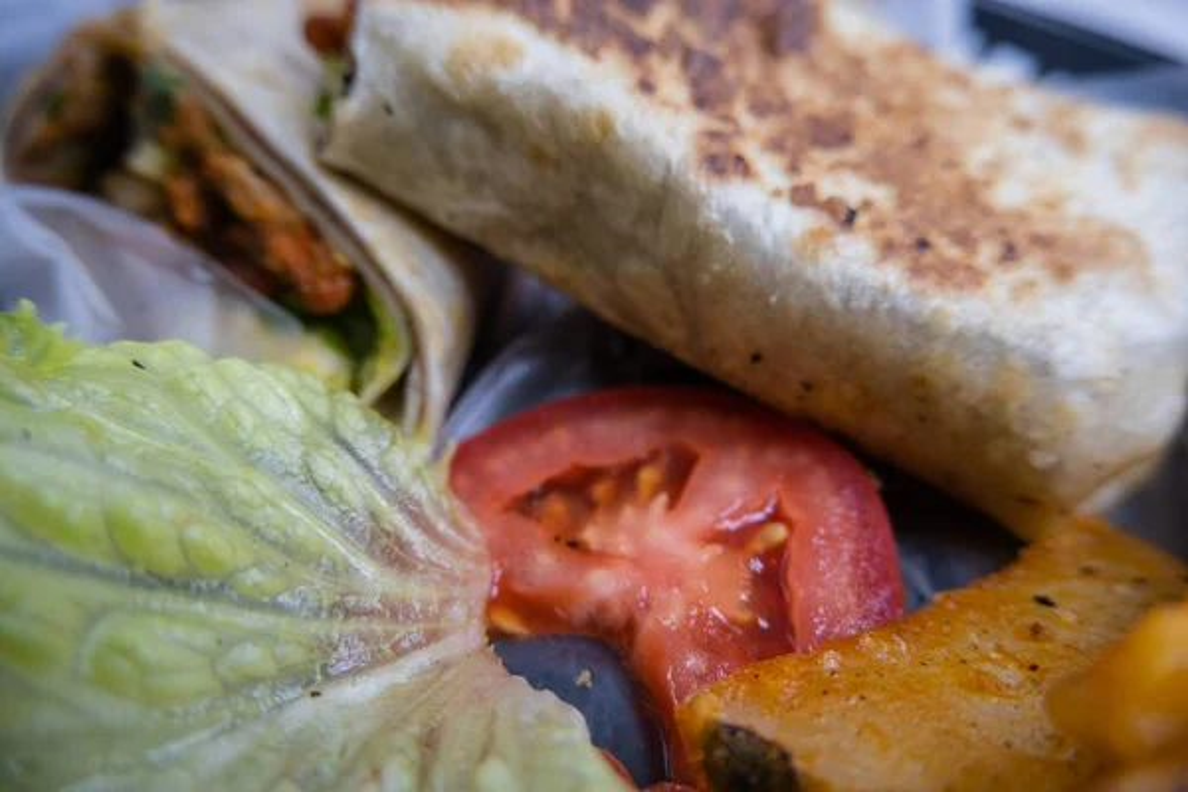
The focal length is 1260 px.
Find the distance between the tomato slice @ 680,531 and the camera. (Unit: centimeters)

16.7 cm

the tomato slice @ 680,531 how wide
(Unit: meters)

0.060 m

